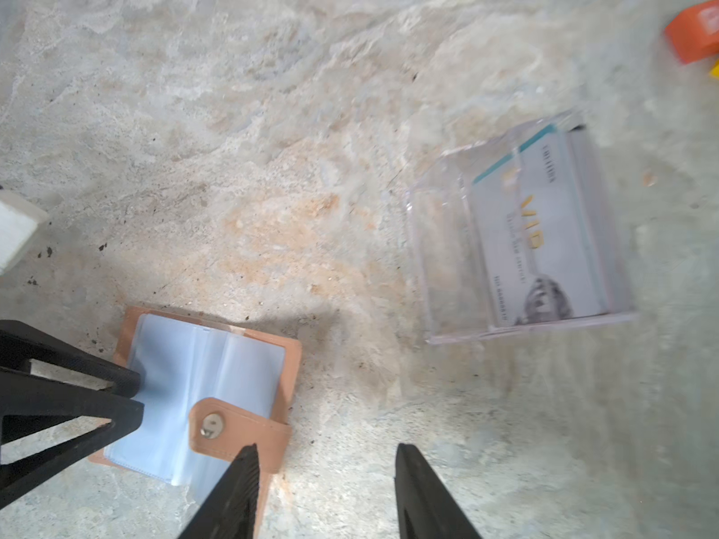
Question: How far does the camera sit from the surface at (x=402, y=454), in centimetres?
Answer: 8.4 centimetres

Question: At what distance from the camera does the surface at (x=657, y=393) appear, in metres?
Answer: 0.209 metres

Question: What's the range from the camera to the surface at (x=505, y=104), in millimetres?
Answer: 251 millimetres

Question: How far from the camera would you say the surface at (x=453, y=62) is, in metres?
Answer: 0.259 metres

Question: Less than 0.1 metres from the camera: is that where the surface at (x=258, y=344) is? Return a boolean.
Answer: false

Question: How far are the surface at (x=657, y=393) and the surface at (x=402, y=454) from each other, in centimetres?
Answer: 21.6 centimetres

